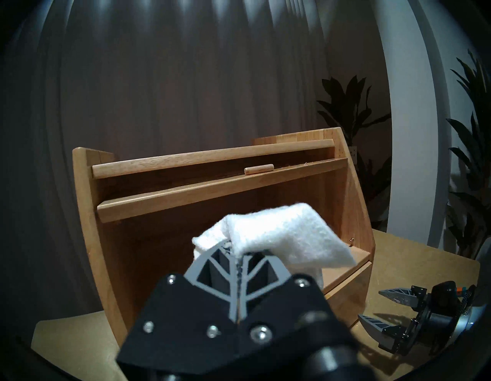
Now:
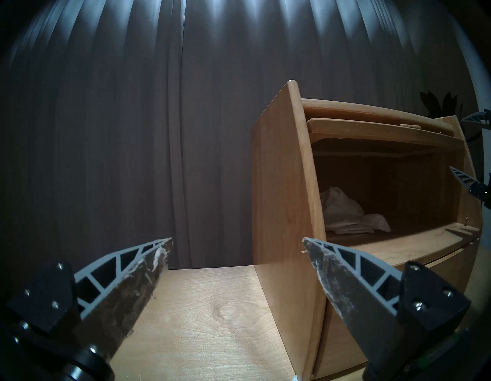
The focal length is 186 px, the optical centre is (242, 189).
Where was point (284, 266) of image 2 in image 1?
hidden
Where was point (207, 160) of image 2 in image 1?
hidden
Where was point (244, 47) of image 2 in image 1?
[130, 40]
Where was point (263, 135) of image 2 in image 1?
hidden
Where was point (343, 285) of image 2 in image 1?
on the gripper
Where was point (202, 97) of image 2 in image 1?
[84, 102]
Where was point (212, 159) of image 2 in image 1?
hidden
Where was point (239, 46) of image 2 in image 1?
[125, 40]
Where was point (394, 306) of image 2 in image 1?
on the gripper
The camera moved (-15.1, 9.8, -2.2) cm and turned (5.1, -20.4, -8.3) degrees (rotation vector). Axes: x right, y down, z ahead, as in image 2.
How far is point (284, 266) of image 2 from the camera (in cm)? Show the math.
Same point in image 1: hidden, so can't triangulate
Estimated depth: about 26.7 cm
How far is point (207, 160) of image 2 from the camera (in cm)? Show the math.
Same point in image 1: hidden, so can't triangulate
Estimated depth: about 101.1 cm
